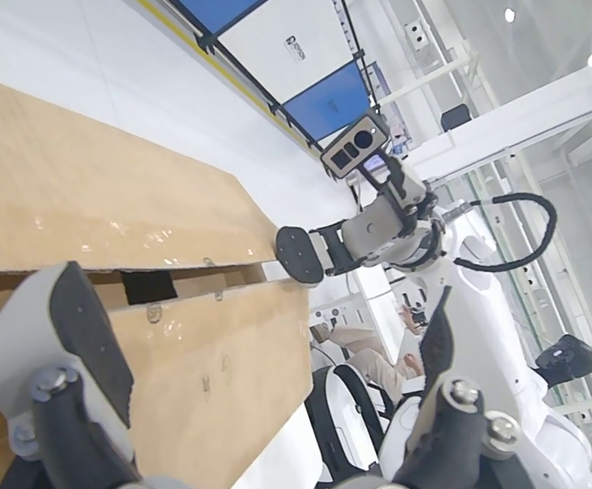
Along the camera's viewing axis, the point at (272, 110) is 13.8 feet out.
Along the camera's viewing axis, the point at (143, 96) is 6.0 feet out.
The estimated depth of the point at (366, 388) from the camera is 6.9 feet.
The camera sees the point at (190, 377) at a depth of 0.6 feet.
